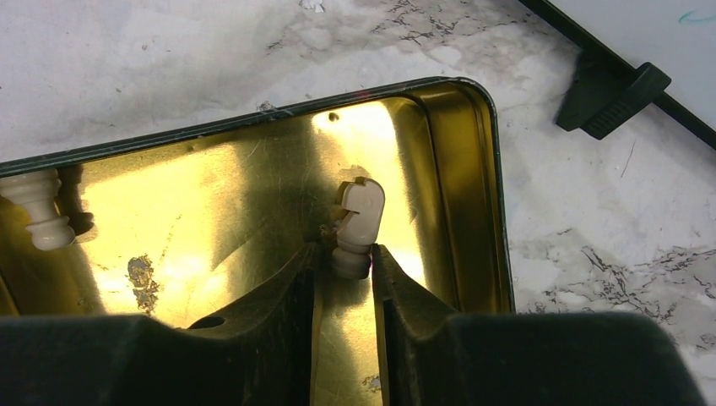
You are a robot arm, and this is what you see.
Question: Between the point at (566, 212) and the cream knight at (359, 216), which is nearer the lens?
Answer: cream knight at (359, 216)

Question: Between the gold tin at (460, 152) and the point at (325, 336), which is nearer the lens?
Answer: gold tin at (460, 152)

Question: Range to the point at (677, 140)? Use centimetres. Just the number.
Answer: 18.7

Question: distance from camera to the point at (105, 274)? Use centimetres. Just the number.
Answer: 13.9

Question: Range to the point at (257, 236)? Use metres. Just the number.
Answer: 0.148

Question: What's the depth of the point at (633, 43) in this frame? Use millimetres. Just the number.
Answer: 136

